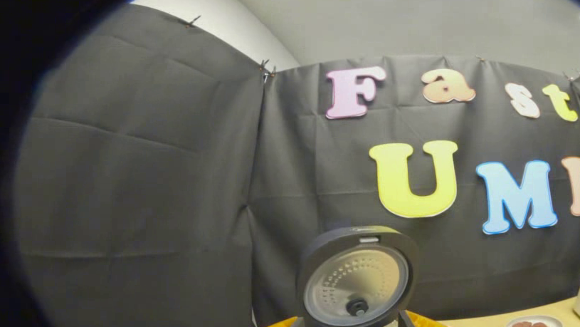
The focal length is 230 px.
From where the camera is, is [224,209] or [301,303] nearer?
[301,303]

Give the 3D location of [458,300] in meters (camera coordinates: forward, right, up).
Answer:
(0.519, 0.605, -0.568)

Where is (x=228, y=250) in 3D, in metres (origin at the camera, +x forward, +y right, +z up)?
(0.835, -0.268, -0.375)

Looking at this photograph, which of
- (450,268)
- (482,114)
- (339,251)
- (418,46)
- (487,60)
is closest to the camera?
(339,251)

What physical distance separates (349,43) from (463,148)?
2.638 meters

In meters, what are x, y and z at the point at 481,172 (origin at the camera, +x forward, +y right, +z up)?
(0.655, 0.731, -0.005)

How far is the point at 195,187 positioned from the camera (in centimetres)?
82.3

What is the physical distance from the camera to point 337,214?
0.843 meters

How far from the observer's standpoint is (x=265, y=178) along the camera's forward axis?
1.037m

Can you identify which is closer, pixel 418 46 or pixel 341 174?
pixel 341 174

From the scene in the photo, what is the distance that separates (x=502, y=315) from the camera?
1.101ft

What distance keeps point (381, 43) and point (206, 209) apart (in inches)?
116.03

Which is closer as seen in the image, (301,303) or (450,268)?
(301,303)

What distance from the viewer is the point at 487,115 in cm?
72.0

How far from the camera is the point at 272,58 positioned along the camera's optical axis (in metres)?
2.603

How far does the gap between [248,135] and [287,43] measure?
2.534 meters

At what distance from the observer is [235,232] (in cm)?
90.0

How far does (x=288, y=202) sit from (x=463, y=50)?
2.952 meters

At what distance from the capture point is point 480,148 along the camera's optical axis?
688mm

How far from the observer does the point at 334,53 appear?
115.73 inches

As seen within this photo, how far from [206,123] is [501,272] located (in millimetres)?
1397

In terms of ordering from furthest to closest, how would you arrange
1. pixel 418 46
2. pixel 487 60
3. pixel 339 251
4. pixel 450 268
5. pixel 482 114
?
1. pixel 418 46
2. pixel 487 60
3. pixel 482 114
4. pixel 450 268
5. pixel 339 251

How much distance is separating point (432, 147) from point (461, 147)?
0.443 ft
